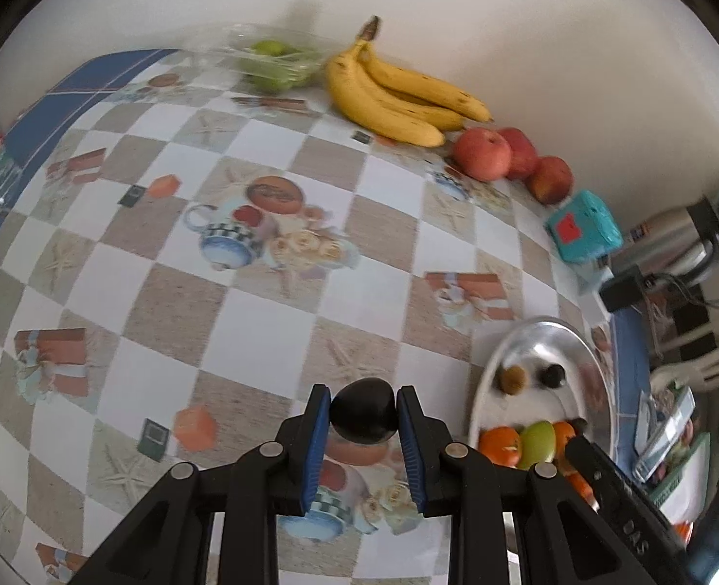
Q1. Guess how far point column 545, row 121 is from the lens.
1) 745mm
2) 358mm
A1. 2

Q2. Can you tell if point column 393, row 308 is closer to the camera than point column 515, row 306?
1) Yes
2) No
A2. 1

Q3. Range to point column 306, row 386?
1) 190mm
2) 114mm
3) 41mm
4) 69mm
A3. 1

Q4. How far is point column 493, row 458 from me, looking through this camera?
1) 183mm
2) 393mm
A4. 1

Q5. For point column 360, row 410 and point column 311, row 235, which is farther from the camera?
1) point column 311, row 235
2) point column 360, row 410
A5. 1

